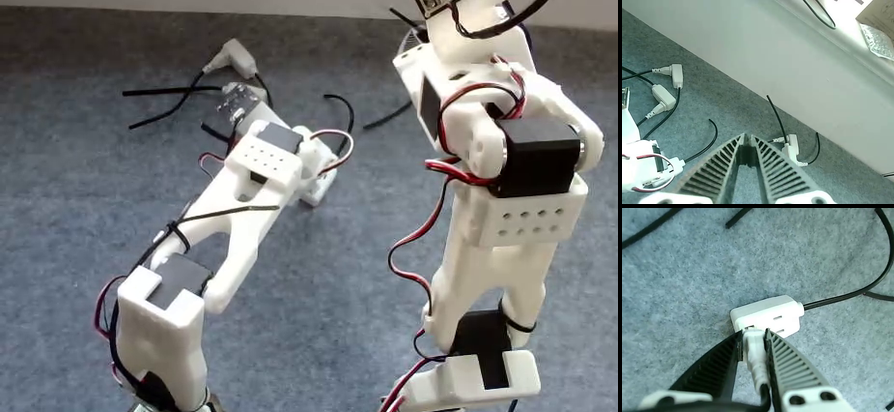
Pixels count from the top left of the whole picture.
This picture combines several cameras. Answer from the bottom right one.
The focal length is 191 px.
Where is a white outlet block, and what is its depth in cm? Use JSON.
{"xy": [768, 314], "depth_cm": 13.7}
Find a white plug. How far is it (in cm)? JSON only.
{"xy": [756, 354], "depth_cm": 11.2}
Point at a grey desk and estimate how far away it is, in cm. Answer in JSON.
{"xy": [686, 271], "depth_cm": 12.9}
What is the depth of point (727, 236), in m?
0.130
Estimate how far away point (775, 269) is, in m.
0.148
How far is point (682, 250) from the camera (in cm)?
12.4
